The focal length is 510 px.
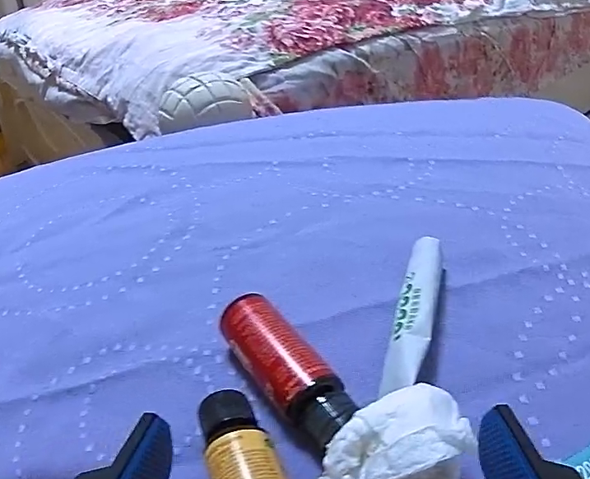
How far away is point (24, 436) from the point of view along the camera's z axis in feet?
0.567

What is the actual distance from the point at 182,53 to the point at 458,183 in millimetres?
368

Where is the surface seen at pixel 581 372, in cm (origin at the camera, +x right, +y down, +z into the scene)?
(11.0, 4.9, 16.7)

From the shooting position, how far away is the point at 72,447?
16.8 cm

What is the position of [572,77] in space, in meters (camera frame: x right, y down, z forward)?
(0.656, -0.406, 1.041)

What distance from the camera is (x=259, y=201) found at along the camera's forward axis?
0.934 feet

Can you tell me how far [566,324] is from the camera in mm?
187

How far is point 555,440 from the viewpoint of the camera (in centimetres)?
14.7

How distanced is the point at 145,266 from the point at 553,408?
0.199 meters

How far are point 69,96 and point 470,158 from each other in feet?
1.863

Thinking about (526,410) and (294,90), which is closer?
(526,410)

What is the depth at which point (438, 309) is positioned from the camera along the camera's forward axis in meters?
0.205

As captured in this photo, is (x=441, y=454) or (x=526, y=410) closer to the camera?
(x=441, y=454)

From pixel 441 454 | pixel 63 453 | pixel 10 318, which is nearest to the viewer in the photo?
pixel 441 454

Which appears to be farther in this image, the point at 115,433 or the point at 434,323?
the point at 434,323

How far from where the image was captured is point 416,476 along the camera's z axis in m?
0.113

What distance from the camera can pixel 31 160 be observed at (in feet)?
5.743

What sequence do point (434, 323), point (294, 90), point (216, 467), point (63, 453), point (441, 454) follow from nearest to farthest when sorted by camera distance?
point (441, 454) < point (216, 467) < point (63, 453) < point (434, 323) < point (294, 90)

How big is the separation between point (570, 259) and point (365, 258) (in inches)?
3.95

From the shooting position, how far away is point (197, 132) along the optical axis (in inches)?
14.59

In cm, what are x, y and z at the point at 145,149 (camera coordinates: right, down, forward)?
(-11.2, -6.8, 36.2)

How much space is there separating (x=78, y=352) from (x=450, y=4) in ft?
2.461

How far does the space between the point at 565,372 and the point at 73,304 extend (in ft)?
0.738
